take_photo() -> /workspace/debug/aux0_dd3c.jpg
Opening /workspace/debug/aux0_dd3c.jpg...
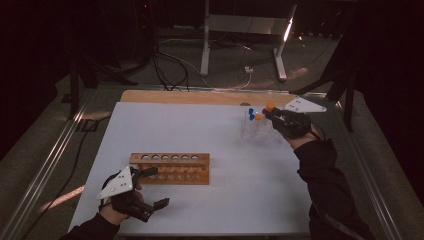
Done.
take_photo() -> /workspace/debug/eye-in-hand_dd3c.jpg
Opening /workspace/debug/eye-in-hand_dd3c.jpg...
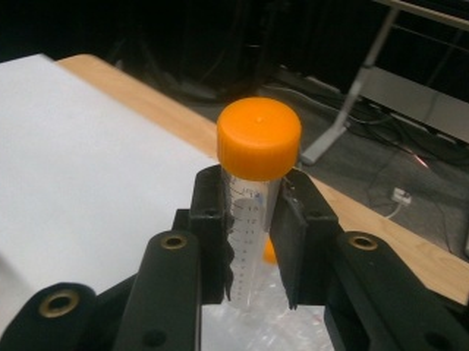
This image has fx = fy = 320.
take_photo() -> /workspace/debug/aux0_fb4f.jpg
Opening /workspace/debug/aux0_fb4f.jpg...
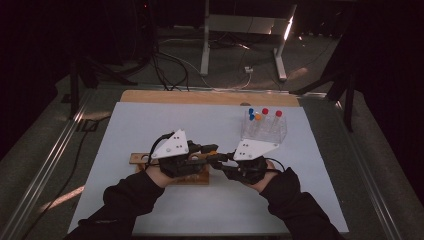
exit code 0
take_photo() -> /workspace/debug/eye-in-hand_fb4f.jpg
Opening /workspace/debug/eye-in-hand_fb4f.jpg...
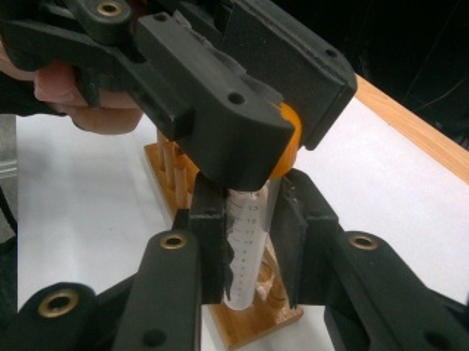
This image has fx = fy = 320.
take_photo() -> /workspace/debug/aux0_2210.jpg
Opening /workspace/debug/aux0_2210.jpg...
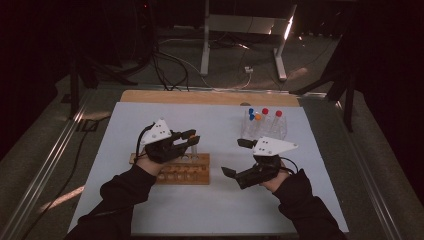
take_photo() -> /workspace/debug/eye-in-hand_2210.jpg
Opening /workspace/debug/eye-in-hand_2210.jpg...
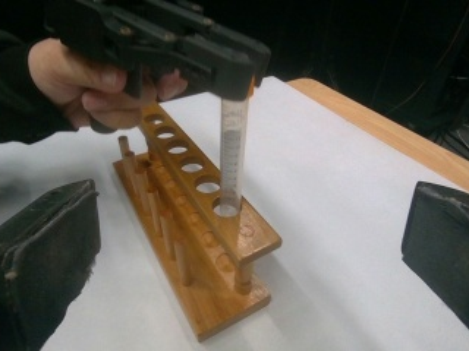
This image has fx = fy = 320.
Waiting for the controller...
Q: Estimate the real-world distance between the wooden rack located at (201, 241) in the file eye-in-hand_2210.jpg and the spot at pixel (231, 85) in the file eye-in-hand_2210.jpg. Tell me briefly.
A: 17.5 centimetres or so.
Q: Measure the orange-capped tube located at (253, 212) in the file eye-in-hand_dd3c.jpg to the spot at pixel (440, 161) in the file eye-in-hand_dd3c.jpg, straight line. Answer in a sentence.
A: It comes to 198.3 centimetres.
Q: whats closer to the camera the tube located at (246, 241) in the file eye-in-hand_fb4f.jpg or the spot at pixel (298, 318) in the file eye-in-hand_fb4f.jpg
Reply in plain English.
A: The tube located at (246, 241) in the file eye-in-hand_fb4f.jpg, it seems.
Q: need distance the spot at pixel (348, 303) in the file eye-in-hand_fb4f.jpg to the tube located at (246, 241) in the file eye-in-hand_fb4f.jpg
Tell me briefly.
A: Around 3.1 centimetres.
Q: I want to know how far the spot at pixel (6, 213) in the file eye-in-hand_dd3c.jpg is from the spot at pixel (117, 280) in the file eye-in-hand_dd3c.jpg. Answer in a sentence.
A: It's about 14.2 centimetres.
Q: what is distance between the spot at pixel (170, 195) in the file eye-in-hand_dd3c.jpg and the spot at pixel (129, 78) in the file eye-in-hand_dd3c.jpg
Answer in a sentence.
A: It comes to 33.4 centimetres.
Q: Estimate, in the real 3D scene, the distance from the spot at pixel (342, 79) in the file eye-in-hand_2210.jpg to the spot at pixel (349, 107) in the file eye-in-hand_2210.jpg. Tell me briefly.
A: Close to 106.6 centimetres.
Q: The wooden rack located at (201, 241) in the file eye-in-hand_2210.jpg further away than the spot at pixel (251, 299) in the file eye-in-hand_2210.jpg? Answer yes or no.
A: yes
